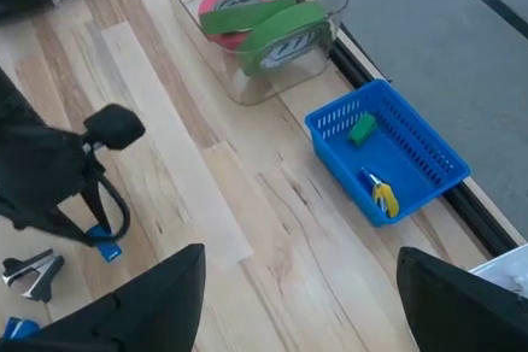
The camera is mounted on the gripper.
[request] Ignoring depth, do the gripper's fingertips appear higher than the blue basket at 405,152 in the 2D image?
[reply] no
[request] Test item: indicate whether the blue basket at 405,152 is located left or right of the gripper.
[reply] right
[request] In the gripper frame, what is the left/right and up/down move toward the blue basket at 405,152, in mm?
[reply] 157 to the right, then 63 down
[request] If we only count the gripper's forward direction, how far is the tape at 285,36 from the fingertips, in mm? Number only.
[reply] 368
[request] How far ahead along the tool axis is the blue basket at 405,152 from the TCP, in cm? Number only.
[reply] 36.5
